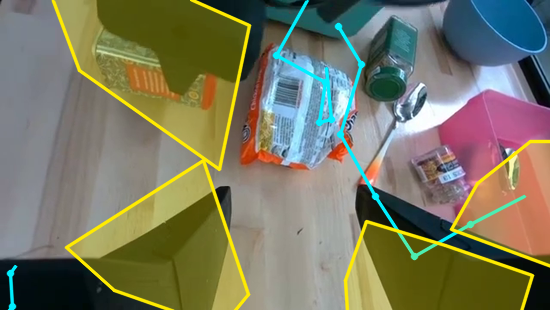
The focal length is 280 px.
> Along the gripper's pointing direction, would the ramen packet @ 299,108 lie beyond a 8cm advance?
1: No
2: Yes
2
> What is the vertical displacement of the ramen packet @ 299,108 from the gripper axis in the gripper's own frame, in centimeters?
up 0.3cm
